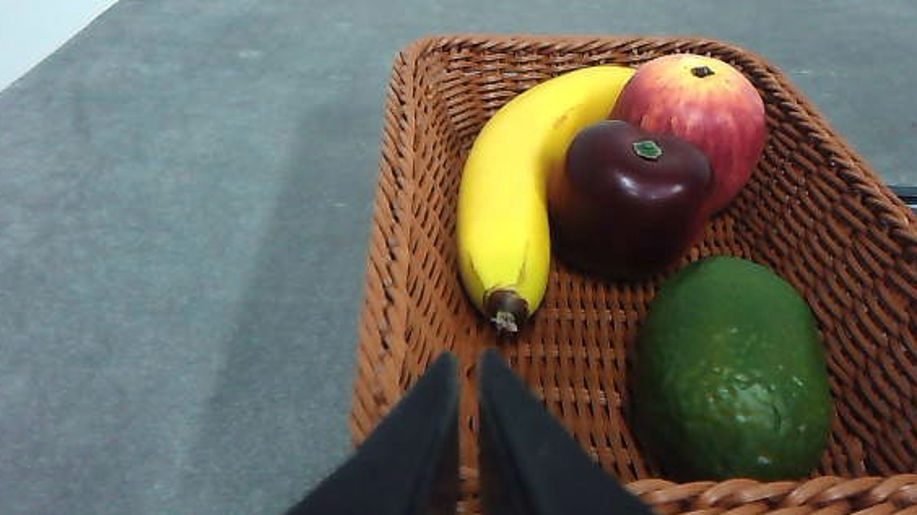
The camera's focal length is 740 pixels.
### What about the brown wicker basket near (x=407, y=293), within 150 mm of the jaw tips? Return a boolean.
True

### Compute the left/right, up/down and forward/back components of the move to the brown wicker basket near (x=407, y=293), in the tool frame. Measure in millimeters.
Left: 20 mm, then down: 37 mm, then forward: 97 mm

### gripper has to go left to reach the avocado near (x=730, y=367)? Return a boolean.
False

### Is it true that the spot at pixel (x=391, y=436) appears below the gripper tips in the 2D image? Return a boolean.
True

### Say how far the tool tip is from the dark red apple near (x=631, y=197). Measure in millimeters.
163 mm

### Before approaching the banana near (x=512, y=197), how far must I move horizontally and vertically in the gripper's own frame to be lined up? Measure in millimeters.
Right: 16 mm, then down: 31 mm

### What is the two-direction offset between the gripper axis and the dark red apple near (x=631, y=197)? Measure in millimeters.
Right: 59 mm, then down: 25 mm

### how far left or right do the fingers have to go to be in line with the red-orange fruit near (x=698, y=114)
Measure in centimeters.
Right: 9.5 cm

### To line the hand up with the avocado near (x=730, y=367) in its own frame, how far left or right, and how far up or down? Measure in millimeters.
Right: 73 mm, then down: 48 mm

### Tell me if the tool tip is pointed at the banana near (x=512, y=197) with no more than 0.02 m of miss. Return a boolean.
False

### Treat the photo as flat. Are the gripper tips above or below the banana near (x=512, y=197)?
Below

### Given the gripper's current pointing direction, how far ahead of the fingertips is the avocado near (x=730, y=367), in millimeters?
74 mm

